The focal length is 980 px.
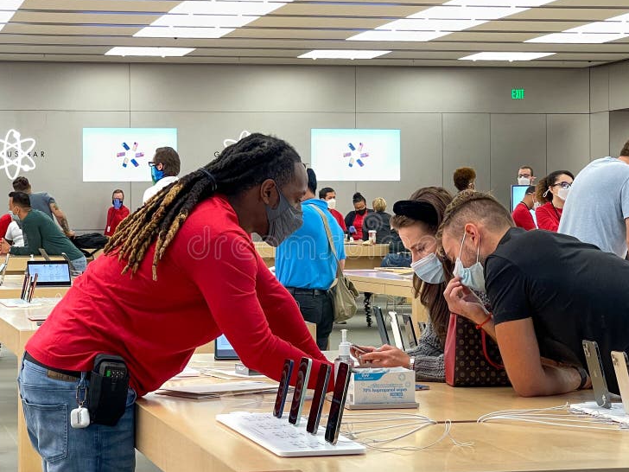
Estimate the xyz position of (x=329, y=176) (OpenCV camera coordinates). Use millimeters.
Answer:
(278, -1088, 17983)

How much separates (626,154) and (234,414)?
393 centimetres

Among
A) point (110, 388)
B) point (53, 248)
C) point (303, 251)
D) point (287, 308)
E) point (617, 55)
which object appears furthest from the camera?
point (617, 55)

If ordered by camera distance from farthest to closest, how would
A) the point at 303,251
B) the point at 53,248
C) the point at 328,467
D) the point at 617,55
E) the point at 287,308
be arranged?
1. the point at 617,55
2. the point at 53,248
3. the point at 303,251
4. the point at 287,308
5. the point at 328,467

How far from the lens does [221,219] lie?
7.22 ft

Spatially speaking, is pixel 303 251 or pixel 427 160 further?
pixel 427 160

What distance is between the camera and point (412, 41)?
15671 mm

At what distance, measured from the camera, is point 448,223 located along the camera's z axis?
2756mm

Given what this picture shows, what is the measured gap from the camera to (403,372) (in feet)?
7.69

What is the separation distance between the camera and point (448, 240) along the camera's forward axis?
9.02ft

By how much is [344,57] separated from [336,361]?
15117 mm

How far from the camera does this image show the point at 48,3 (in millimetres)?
12408

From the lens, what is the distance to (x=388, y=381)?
7.59 ft

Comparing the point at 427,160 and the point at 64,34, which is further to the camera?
the point at 427,160

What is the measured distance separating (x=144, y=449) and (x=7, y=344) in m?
2.06

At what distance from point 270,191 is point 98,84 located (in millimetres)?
15670

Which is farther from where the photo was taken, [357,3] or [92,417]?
[357,3]

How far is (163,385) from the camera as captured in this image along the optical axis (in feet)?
8.50

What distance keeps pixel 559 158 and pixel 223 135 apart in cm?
655

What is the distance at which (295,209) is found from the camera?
2401 millimetres

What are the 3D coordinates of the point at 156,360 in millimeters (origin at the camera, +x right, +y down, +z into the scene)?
(-370, 293, 2298)

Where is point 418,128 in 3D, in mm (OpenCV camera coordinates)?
(1964, -2029, 18445)

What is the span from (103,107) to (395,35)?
551 cm
